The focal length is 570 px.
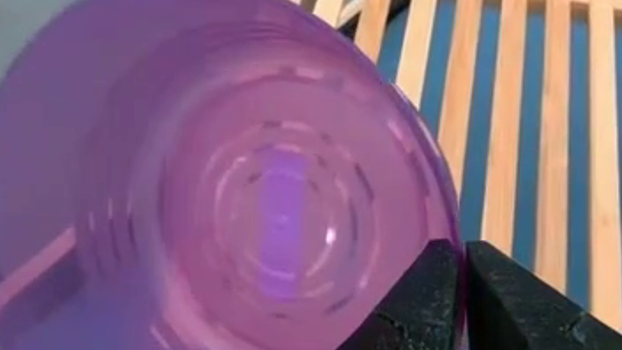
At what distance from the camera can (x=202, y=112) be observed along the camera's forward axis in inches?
5.72

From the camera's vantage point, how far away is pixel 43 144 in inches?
5.59

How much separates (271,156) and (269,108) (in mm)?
12

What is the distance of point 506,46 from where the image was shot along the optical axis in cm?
32.0

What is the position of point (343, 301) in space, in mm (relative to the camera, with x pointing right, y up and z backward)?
(8, -31, -139)

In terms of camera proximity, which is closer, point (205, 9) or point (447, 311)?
point (447, 311)

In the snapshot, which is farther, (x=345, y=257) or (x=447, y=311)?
(x=345, y=257)

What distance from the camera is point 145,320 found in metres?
0.151

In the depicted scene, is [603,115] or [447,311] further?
[603,115]

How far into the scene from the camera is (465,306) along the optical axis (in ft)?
0.297

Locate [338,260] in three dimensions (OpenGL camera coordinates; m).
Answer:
(0.007, -0.021, -0.141)

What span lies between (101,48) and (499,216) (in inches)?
7.64

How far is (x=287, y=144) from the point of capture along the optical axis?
0.469ft

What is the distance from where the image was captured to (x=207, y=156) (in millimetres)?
148

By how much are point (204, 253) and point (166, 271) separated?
11 millimetres

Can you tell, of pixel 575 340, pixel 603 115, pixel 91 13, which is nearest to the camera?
pixel 575 340

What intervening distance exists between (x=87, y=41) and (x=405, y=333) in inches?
3.98

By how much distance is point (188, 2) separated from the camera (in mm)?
130

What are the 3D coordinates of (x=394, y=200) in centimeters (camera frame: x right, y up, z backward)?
(2.0, -0.6, -13.3)

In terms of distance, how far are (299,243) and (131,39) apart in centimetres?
6.1

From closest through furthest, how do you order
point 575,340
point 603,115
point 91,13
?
point 575,340 < point 91,13 < point 603,115

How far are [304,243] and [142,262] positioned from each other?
4.2 cm

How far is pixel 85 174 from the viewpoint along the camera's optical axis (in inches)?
5.84
